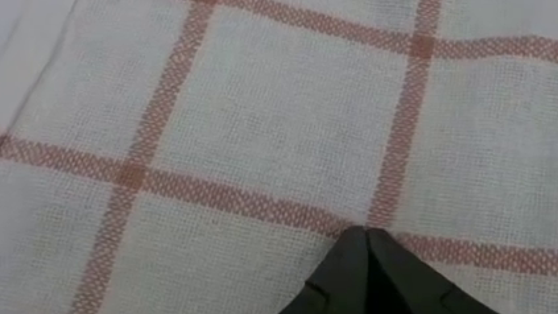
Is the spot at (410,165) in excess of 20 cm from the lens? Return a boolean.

False

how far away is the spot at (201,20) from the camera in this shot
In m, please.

Around 0.123 m.

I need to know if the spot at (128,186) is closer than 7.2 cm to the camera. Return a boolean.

False

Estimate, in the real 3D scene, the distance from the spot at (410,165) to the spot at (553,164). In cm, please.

About 3.6 cm apart.

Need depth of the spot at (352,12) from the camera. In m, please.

I'd estimate 0.120 m.

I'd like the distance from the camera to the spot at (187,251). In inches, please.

Depth: 4.3 in.

